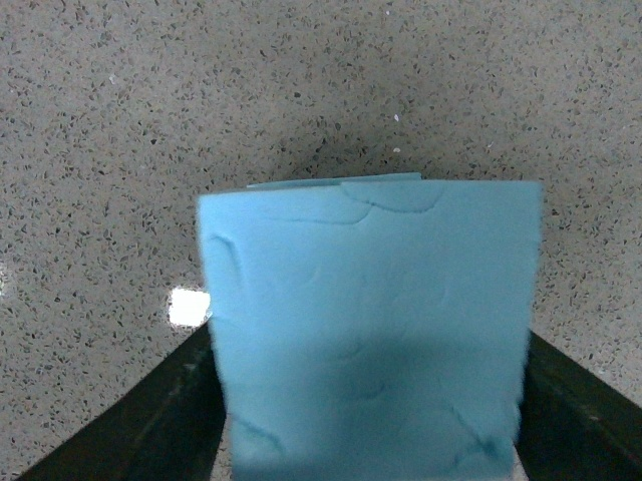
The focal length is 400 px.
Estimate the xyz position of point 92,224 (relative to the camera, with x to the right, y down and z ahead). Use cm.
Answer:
(-10.7, -1.0, 18.7)

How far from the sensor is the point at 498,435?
0.074 metres

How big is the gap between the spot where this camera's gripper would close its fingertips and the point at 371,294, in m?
0.034

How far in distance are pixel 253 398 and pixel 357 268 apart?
3.1 centimetres

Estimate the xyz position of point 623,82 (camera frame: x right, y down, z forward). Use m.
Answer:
(0.152, -0.082, 0.199)

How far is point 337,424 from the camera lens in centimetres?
7.2

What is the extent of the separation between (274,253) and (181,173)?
13.6 cm

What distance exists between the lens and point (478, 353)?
7.2 centimetres

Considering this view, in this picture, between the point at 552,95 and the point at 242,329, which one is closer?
the point at 242,329

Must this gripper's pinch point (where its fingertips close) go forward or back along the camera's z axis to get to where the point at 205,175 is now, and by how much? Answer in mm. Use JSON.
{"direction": "forward", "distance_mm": 88}

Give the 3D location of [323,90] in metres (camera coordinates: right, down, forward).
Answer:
(0.001, -0.074, 0.191)

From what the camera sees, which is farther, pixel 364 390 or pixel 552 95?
pixel 552 95

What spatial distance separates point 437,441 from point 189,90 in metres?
0.178

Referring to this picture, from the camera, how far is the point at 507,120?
196mm

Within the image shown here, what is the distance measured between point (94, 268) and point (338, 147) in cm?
12.9

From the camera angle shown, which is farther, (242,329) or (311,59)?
(311,59)

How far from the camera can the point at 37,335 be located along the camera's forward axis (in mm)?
189

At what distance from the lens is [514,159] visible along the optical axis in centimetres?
19.8

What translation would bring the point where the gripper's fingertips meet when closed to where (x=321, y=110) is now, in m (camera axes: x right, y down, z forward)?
(-0.010, -0.083, 0.089)

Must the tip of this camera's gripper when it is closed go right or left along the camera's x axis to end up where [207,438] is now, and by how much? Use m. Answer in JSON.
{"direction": "left", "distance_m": 0.032}

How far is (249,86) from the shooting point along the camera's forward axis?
0.189 m

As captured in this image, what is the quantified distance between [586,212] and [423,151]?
90mm

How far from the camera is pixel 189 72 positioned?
18.6cm

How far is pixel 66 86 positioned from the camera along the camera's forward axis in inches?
7.19

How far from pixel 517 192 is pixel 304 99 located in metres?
0.144
